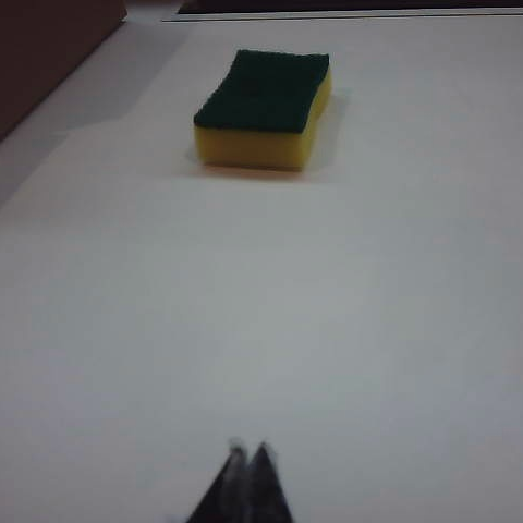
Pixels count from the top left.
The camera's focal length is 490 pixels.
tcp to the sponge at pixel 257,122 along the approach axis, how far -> 9.3 in.
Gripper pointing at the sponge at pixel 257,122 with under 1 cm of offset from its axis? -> No.
